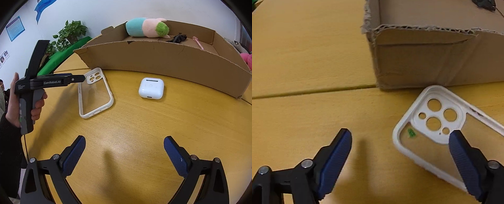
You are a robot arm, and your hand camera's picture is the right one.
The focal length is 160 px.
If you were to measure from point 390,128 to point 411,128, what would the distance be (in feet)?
0.063

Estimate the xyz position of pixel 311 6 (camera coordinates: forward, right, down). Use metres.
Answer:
(0.271, -0.142, -0.189)

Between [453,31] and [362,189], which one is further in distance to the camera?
[362,189]

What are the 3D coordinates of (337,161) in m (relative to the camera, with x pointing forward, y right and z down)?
(0.092, -0.025, 0.036)

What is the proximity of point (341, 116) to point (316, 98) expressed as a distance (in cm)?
3.7

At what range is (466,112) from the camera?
145mm

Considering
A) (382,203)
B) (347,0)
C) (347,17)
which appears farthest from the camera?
(347,0)

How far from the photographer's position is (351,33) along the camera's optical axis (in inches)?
8.38

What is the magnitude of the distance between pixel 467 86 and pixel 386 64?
4.04 inches

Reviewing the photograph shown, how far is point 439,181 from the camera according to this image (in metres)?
0.119

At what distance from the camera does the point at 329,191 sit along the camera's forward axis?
0.242ft

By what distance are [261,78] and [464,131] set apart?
10.26 inches

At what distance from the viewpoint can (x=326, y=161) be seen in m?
0.081

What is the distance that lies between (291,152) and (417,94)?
141mm

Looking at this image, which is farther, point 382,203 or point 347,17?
point 347,17

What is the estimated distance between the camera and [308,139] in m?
0.147

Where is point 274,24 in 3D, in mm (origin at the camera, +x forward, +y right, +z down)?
(254, -216, -146)

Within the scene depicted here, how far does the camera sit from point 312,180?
0.071m

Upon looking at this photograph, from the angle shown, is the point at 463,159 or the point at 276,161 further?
the point at 276,161

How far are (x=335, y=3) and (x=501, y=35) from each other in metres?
0.290

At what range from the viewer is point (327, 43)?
0.206 m

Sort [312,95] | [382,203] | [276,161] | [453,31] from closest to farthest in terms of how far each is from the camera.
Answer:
[453,31] < [382,203] < [276,161] < [312,95]

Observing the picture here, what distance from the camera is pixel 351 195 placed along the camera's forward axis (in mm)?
121
